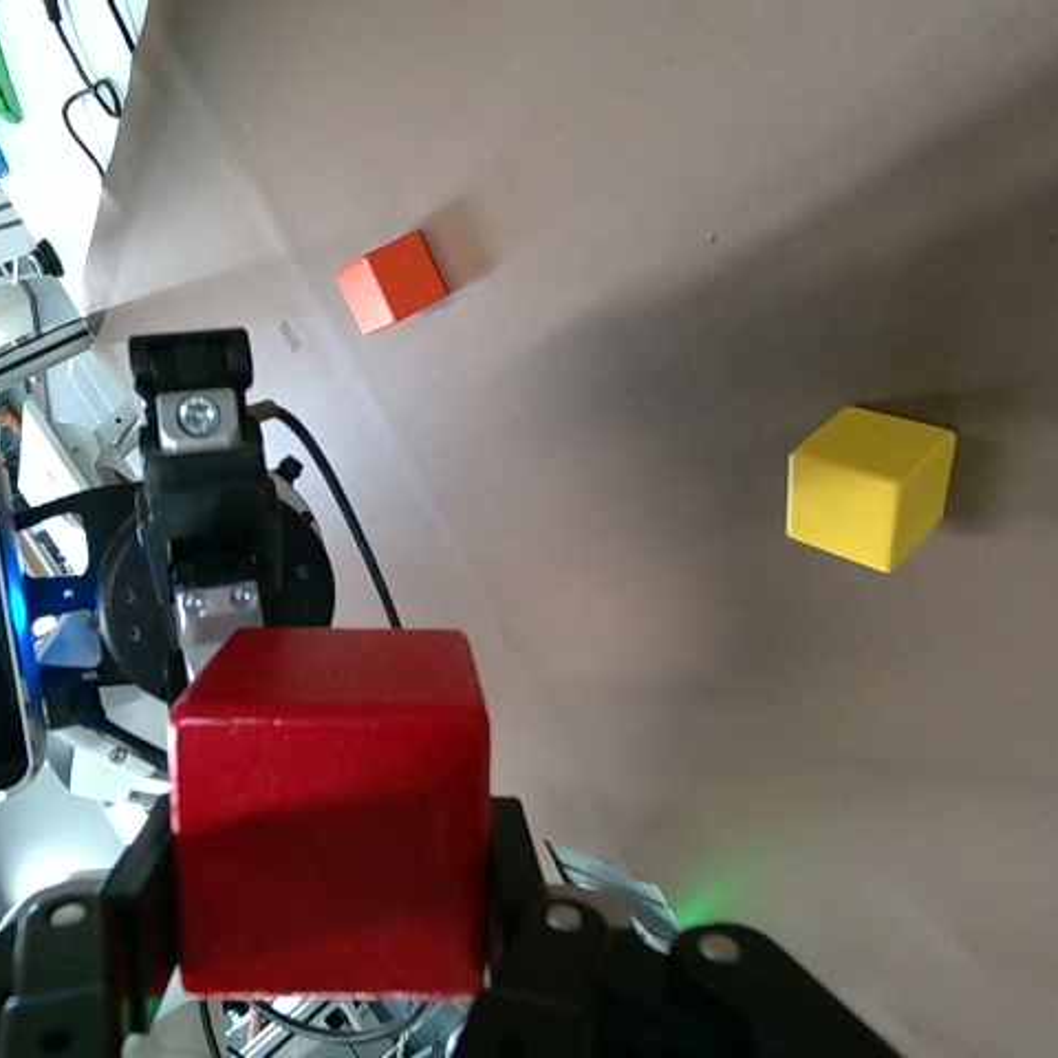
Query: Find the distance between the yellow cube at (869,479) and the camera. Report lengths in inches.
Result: 13.4 inches.
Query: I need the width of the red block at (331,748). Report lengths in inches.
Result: 2.0 inches.
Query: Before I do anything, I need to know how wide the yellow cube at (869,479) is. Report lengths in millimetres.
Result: 65 millimetres.
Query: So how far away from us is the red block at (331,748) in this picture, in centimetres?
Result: 13.3 centimetres.
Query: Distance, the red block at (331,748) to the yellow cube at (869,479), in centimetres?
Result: 29.3 centimetres.
